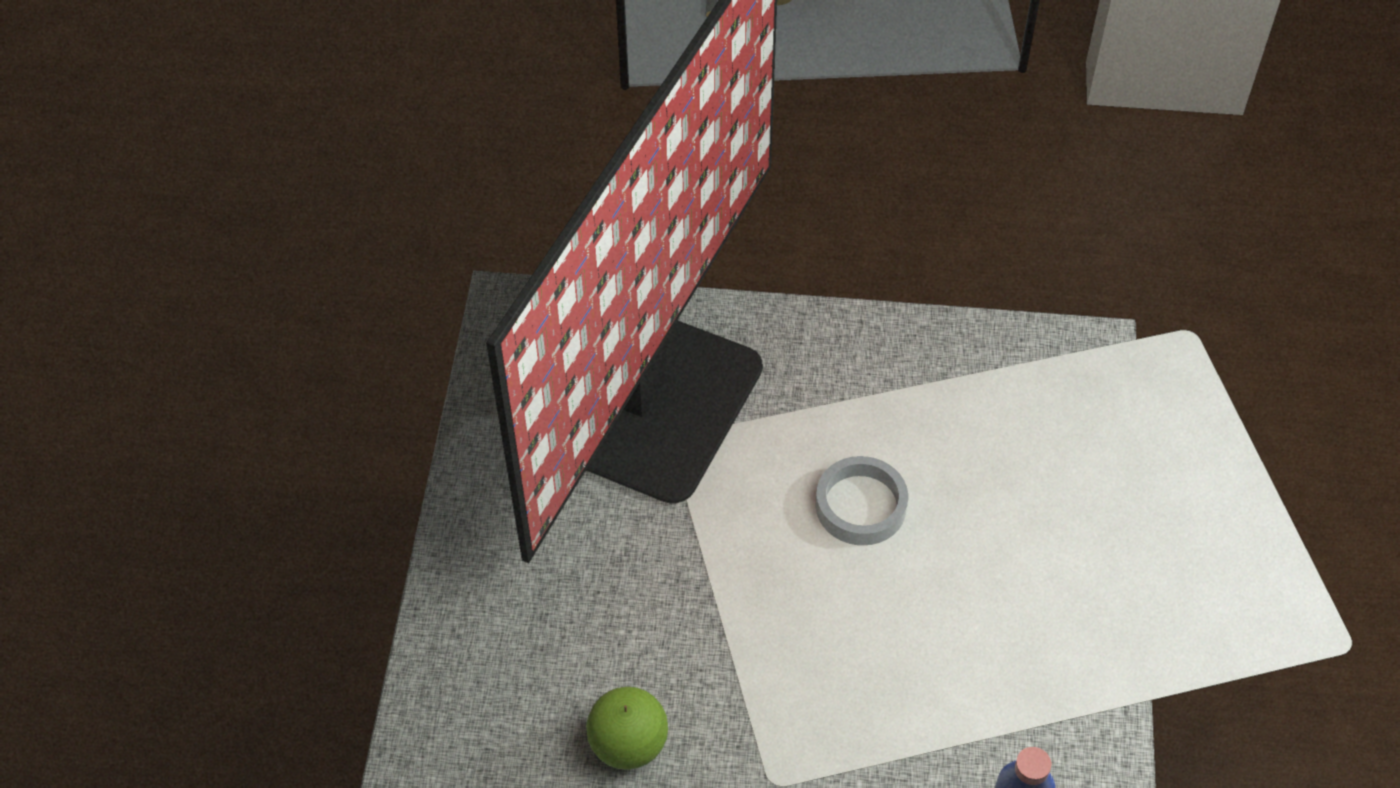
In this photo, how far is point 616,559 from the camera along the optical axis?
194.7 cm

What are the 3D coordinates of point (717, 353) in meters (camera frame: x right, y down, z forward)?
(0.019, -0.045, 2.086)

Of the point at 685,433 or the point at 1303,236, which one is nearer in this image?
the point at 685,433

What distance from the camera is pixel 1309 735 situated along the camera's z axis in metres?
2.71

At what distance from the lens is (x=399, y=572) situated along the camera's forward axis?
2.88 meters

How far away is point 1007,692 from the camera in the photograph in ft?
6.09

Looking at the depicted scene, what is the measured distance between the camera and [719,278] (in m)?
3.21

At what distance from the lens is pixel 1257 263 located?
10.575ft

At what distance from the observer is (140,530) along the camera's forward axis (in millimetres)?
2926

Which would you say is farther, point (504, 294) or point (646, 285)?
point (504, 294)

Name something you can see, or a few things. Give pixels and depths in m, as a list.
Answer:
- monitor (640, 290): 1.840 m

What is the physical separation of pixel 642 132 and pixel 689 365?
0.44 metres

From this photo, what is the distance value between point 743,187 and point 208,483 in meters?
1.30

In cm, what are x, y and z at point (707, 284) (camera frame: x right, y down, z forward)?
(1.3, -18.6, 320.3)

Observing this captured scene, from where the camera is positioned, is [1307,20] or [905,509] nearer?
[905,509]

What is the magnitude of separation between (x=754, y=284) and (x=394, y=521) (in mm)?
738

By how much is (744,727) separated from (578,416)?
13.60 inches

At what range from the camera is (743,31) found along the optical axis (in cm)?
184.8
